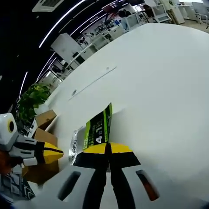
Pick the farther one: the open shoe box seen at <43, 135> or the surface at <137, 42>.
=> surface at <137, 42>
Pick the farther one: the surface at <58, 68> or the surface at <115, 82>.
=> surface at <58, 68>
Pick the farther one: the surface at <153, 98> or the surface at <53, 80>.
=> surface at <53, 80>
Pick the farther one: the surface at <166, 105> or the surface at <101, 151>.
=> surface at <166, 105>
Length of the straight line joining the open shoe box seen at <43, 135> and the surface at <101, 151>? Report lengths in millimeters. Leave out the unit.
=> 273
